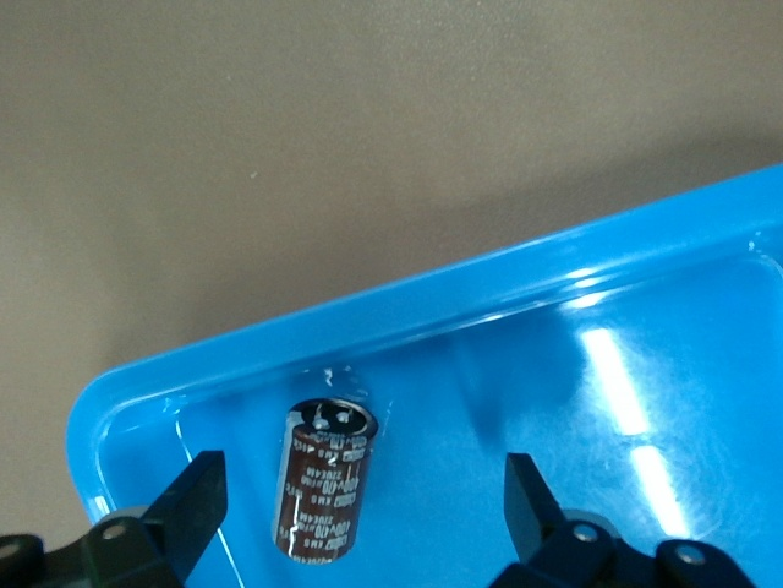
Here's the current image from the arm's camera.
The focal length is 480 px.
What is the longest dimension of the dark brown capacitor seen at column 330, row 431? No need to be exact. Spell it out. Answer: five centimetres
please estimate depth for the blue tray seen at column 609, row 348
No need to be exact. Spell it out. Answer: fifteen centimetres
Would the dark brown capacitor seen at column 330, row 431 go between two walls 1.2 centimetres apart? Answer: no
